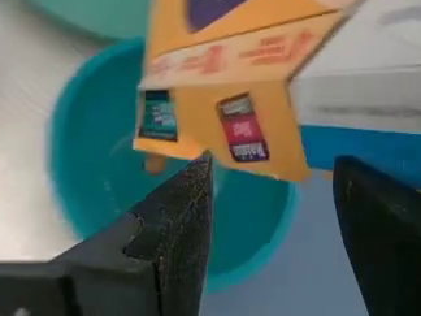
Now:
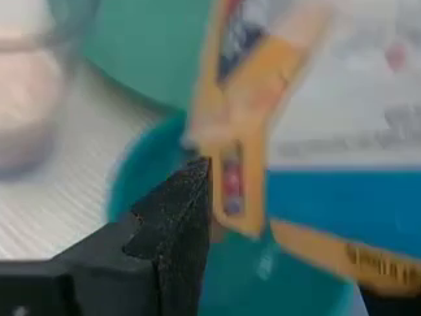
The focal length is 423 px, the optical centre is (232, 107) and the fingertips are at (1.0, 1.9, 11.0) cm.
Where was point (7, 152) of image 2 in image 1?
out of view
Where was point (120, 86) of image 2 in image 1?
[49, 15]
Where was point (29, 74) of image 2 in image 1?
out of view
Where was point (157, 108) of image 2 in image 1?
[95, 39]
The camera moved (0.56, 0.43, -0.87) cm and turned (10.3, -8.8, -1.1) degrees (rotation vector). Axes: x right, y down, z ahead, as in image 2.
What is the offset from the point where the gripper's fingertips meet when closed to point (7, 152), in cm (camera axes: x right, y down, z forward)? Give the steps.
Match in image 1: out of view, so can't triangulate
Depth ≈ 23.8 cm
Right of the camera ≈ -12.8 cm
Down from the camera ≈ 2.6 cm
Offset = (right, down, depth) - fingertips = (-12.8, 2.6, 23.8) - (1.0, 1.9, 11.0) = (-13.8, 0.7, 12.8) cm
Would the fingertips close on that exact spot? no
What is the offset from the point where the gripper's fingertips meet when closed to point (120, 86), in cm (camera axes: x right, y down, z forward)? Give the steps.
Match in image 1: (49, 15)
Lens distortion: small
Corrected for the turn = (49, 15) rotated by (-10.3, 8.8, 1.1) degrees = (126, 93)
Disparity in y = 93 - 86 = 7 px, too small to triangulate
Depth ≈ 32.3 cm
Right of the camera = (x - centre x) × depth / focal length = (120 - 232) × 32.3 / 423 = -8.6 cm
Down from the camera = (y - centre y) × depth / focal length = (86 - 107) × 32.3 / 423 = -1.6 cm
Offset = (right, down, depth) - fingertips = (-8.6, -1.6, 32.3) - (1.0, 1.9, 11.0) = (-9.6, -3.5, 21.3) cm
Would the fingertips close on that exact spot? no
